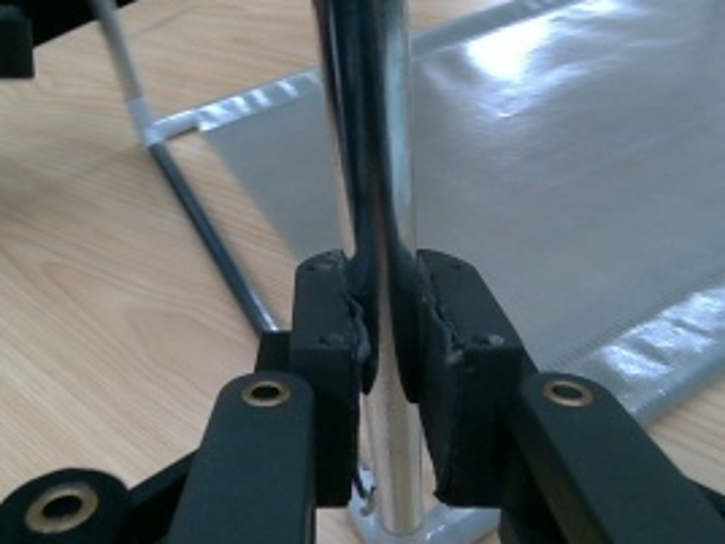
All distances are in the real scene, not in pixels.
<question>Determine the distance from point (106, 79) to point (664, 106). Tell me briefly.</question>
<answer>About 342 millimeters, straight-line.</answer>
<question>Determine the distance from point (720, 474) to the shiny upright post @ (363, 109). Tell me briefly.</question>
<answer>About 143 millimeters, straight-line.</answer>
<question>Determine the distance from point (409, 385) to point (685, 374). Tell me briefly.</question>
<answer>About 124 millimeters, straight-line.</answer>
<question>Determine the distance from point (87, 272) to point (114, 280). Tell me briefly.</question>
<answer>About 16 millimeters, straight-line.</answer>
